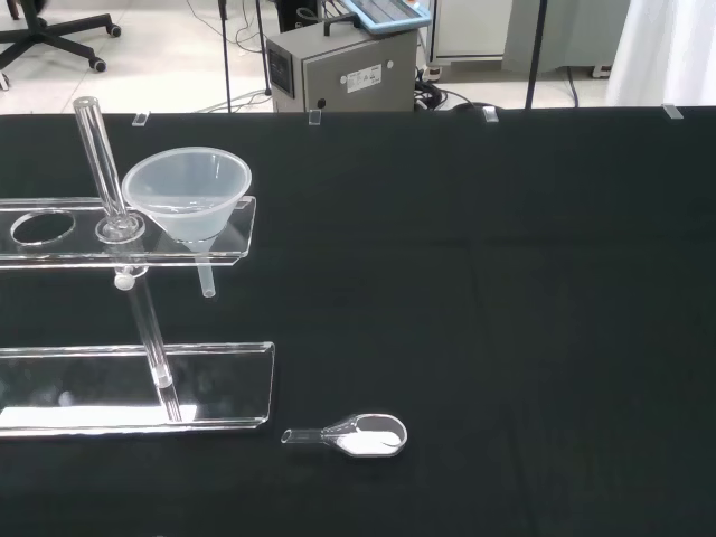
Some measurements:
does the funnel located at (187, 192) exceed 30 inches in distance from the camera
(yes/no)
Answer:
no
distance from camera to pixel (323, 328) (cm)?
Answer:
69.6 centimeters
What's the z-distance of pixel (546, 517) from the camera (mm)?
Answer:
540 millimeters
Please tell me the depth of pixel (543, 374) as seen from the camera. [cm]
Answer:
65.4 centimeters
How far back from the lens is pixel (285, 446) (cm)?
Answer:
58.6 centimeters
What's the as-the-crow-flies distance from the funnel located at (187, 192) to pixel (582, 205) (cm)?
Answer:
54.0 centimeters
